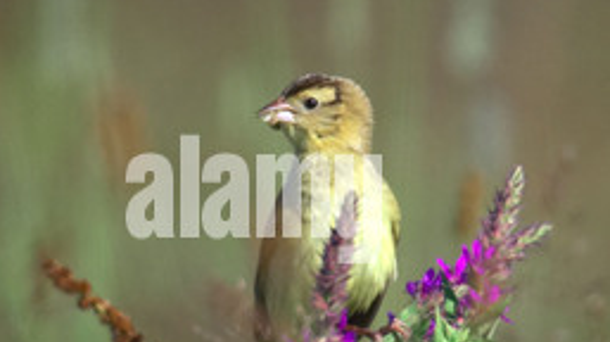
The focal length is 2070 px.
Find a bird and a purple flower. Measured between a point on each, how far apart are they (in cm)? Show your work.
Bird: at (319, 212), depth ~ 83.4 cm
Purple flower: at (480, 262), depth ~ 67.9 cm
Gap in the image plane ~ 5.1 cm
Depth gap = 83.4 - 67.9 = 15.5 cm
Distance = sqrt(gap in the image plane**2 + depth gap**2) = sqrt(5.1**2 + 15.5**2) = 16.3 cm
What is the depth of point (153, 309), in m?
1.001
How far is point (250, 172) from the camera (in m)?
0.921
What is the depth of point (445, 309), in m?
0.705
